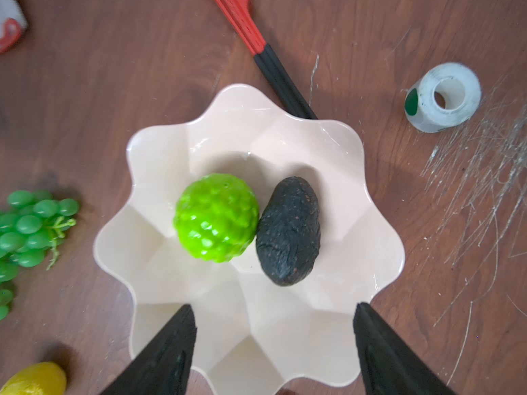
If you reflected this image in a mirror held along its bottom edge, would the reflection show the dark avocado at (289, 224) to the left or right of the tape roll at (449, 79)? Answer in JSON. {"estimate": "left"}
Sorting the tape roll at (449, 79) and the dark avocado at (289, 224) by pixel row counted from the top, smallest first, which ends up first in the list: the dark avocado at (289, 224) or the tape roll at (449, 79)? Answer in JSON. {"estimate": "the tape roll"}
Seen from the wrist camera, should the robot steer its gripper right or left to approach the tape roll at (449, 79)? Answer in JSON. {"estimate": "right"}
